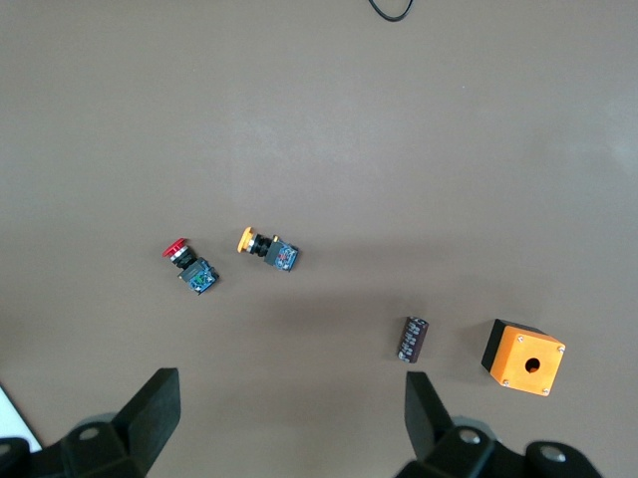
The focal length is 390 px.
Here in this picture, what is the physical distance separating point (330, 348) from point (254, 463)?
223 mm

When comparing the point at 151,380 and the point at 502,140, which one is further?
the point at 502,140

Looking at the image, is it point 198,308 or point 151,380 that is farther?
point 198,308

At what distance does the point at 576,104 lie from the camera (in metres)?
0.54

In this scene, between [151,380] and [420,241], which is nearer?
[151,380]

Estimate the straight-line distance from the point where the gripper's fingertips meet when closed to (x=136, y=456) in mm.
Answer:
66

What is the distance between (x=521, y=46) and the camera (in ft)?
1.72

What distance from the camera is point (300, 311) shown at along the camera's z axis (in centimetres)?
56.7

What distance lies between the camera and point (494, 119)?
0.54m

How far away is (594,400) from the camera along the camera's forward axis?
594 millimetres

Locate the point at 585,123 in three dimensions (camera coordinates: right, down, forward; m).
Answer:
(0.374, -0.165, 0.540)

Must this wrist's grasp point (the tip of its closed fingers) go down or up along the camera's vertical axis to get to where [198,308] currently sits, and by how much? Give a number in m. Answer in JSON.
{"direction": "down", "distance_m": 0.039}

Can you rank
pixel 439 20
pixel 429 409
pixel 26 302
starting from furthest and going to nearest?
pixel 26 302, pixel 439 20, pixel 429 409

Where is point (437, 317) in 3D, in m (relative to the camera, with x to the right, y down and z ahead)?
(0.172, 0.114, 0.572)

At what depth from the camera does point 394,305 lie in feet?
1.86

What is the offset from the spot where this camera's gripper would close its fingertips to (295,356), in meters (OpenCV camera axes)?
(-0.028, 0.113, 0.411)

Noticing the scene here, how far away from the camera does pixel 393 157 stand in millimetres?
541

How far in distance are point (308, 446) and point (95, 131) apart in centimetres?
55.8

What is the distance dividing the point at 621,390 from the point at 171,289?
70.2 centimetres

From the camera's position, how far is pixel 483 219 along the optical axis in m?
0.55

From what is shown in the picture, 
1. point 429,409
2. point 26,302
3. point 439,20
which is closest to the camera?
point 429,409

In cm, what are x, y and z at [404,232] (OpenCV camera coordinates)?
(11.9, -1.2, 55.5)

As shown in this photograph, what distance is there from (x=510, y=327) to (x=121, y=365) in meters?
0.57

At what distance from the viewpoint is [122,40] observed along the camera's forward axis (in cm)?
51.5

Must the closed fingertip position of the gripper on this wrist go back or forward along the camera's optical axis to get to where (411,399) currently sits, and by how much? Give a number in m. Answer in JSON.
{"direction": "back", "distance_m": 0.023}

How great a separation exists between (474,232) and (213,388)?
450 millimetres

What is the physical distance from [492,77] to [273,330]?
47.4cm
